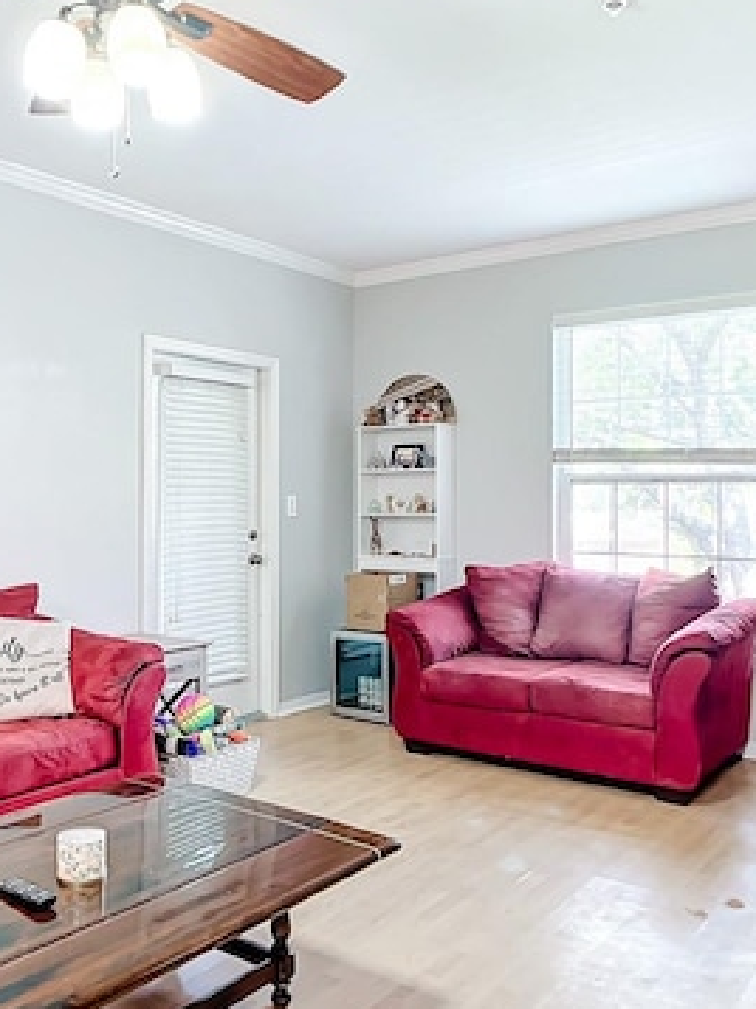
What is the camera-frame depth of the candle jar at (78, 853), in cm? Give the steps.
Edges: (81, 826), (81, 888)
Real span parallel to the image plane ≈ 13.5 cm
Apparent span = 888 - 826 = 62 px
Focal length ≈ 980 px
Distance = focal length × real span / apparent span = 980 × 13.5 / 62 = 213.4 cm
